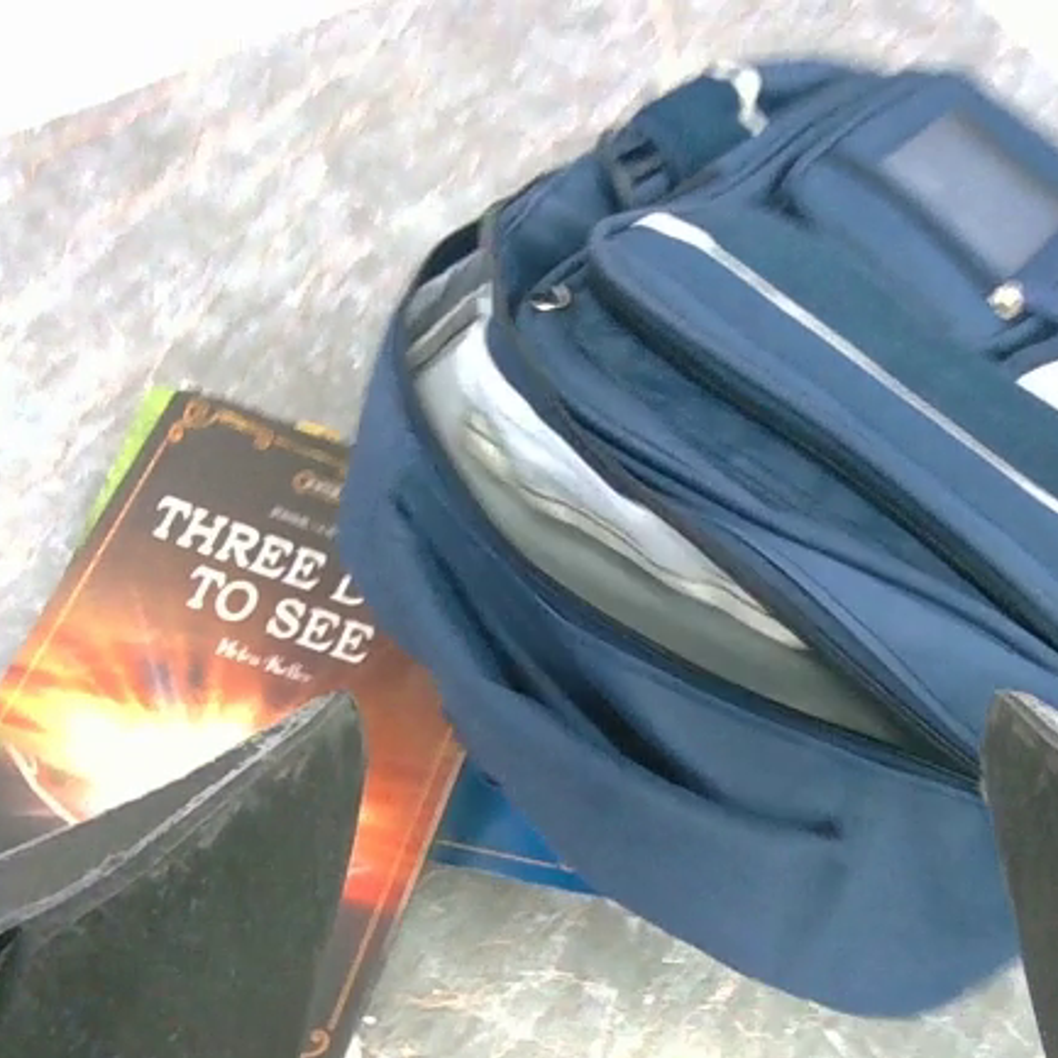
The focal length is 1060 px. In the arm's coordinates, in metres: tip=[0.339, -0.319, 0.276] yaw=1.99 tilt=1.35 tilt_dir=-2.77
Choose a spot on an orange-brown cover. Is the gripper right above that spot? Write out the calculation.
Orange-brown cover: at (211, 648)
Spot straight below the gripper: (537, 957)
Gap right in the image: about -0.116 m
Gap up in the image: about 0.088 m
Image right, in the arm's axes = (cos(yaw), sin(yaw)) = (cos(1.99), sin(1.99)) = (-0.407, 0.913)
Image up, in the arm's axes = (-sin(yaw), cos(yaw)) = (-0.913, -0.407)
Move = gap right * image right + gap up * image up = -0.116 * (-0.407, 0.913) + 0.088 * (-0.913, -0.407) = (-0.033, -0.142) m
Goal = tip + move = (0.339, -0.319) + (-0.033, -0.142) = (0.306, -0.461) m
Distance to move = sqrt((-0.033)^2 + (-0.142)^2) = 0.146 m
Lined up (within 0.02 m)? 0.146 >= 0.02, so no
